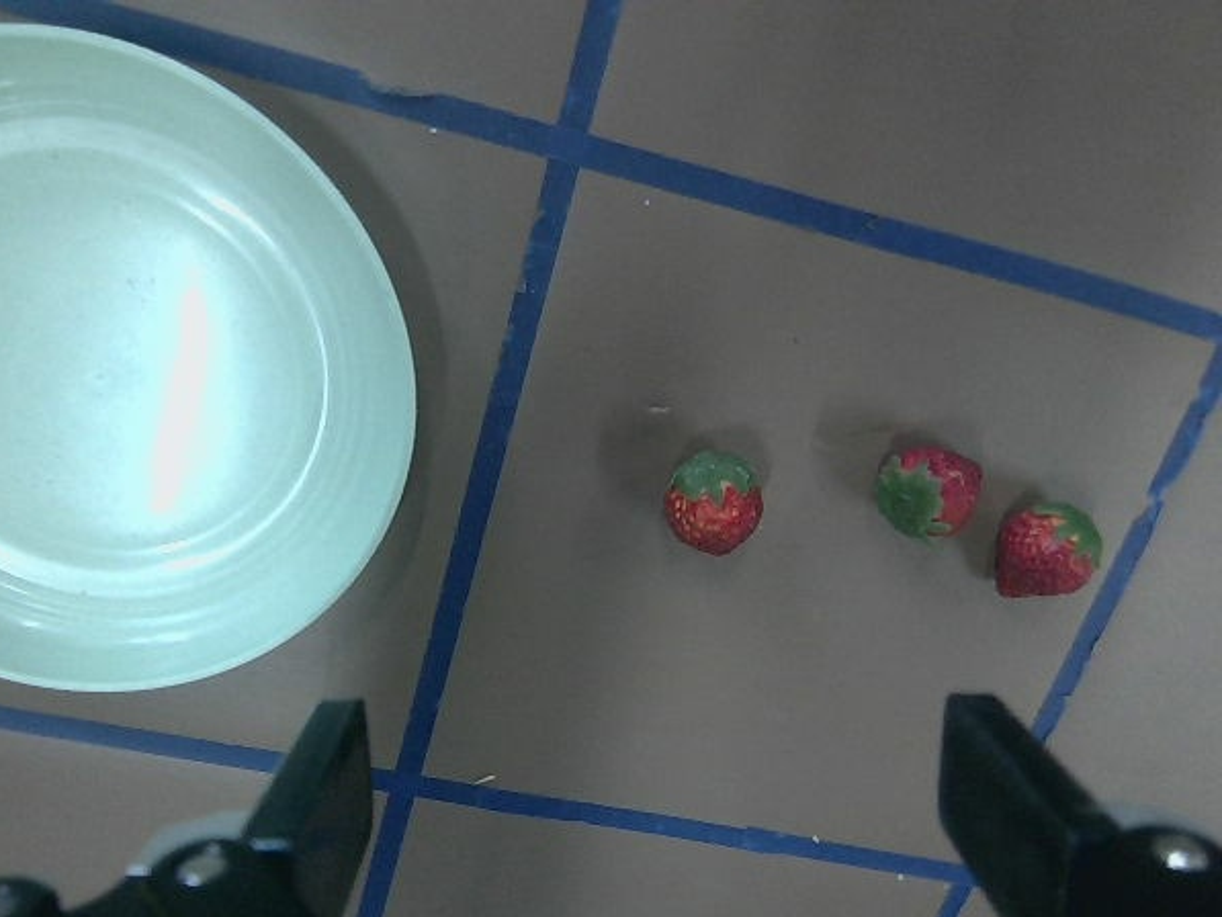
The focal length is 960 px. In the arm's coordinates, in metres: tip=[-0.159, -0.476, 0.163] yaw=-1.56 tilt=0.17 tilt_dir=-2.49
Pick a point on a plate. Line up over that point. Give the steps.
Plate: pixel (164, 394)
Spot straight below the gripper: (575, 435)
Gap right in the image ≈ -0.129 m
Gap up in the image ≈ 0.020 m
Image right, in the arm's axes = (cos(yaw), sin(yaw)) = (cos(-1.56), sin(-1.56)) = (0.011, -1.000)
Image up, in the arm's axes = (-sin(yaw), cos(yaw)) = (1.000, 0.011)
Move = gap right × image right + gap up × image up = -0.129 × (0.011, -1.000) + 0.020 × (1.000, 0.011) = (0.019, 0.129) m
New position = tip + move = (-0.159, -0.476) + (0.019, 0.129) = (-0.140, -0.347) m
Distance to move = √(0.019² + 0.129²) = 0.130 m
Lined up already (within 0.02 m)? 0.130 ≥ 0.02, so no
